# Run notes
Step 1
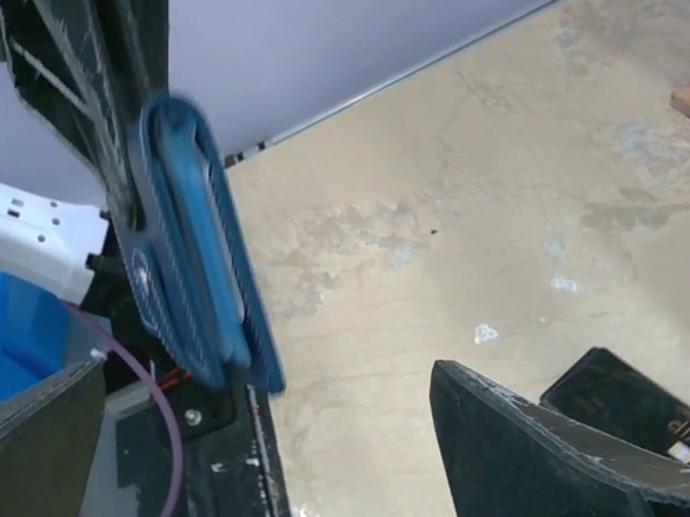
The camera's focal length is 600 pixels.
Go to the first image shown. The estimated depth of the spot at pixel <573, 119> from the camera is 56.6 cm.
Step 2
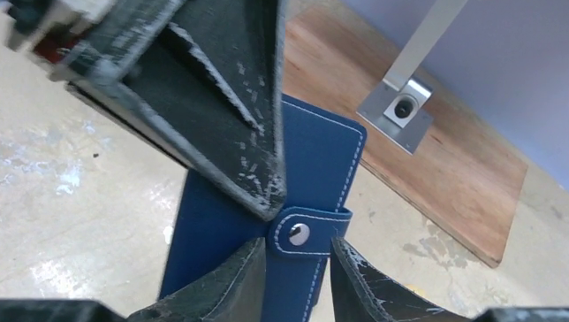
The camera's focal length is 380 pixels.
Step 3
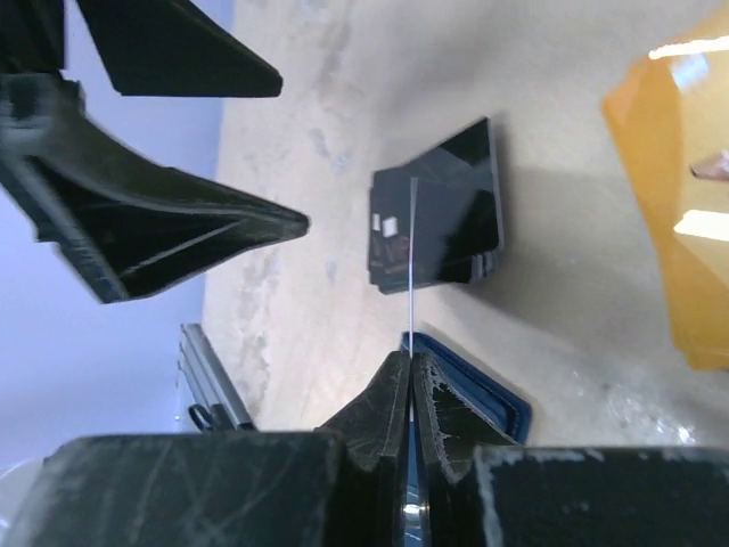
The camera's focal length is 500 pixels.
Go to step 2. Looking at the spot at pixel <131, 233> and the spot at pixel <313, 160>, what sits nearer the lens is the spot at pixel <313, 160>.
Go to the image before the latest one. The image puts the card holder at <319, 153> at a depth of 16.0 cm.
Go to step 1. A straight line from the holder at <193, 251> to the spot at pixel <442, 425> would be 7.1 cm long.
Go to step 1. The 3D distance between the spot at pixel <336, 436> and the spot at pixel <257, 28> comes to 45.5 cm.
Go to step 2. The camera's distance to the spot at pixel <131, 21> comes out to 9.1 cm.
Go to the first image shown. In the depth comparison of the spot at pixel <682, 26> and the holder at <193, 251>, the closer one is the holder at <193, 251>.
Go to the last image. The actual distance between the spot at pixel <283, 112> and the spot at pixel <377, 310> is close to 22.3 cm.
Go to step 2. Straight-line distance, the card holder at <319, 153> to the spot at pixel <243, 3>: 6.5 cm.
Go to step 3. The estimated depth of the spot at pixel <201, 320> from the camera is 72.4 cm.
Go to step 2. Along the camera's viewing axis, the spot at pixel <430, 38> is 45.5 cm out.
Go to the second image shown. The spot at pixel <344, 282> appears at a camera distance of 9.3 cm.
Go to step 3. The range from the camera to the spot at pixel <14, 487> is 36.9 cm.
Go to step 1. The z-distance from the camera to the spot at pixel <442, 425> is 13.6 cm.
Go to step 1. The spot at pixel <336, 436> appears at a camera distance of 45.5 cm.
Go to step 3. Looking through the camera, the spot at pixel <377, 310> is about 28.1 cm away.
